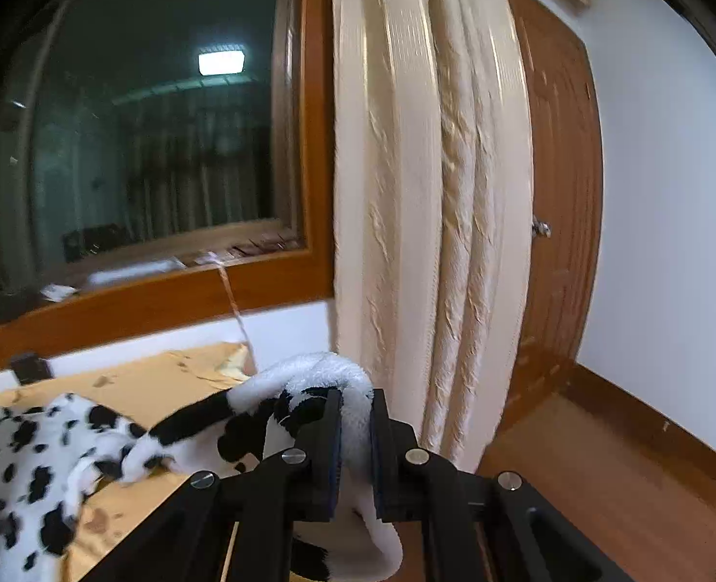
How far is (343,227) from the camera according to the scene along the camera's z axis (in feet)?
1.939

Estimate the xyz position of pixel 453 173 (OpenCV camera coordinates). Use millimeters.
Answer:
(189, -238, 551)

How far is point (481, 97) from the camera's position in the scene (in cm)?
53.2

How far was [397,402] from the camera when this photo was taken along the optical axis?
674 millimetres

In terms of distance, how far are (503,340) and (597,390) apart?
59.37 inches

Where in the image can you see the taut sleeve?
[303, 406]

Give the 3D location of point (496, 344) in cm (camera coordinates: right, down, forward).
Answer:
(38.4, 14.2, 76.2)

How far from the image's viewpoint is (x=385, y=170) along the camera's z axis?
54.4cm

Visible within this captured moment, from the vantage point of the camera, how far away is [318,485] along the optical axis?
66 millimetres

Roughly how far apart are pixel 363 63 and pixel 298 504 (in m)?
0.676

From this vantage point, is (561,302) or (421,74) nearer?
(421,74)

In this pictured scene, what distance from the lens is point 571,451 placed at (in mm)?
1086

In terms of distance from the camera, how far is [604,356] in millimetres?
1467

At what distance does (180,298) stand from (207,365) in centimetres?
15.3

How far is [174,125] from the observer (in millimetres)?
513

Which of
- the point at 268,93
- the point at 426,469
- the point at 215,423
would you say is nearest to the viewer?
the point at 426,469

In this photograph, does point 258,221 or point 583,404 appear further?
point 583,404

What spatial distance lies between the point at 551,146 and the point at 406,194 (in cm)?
93.5
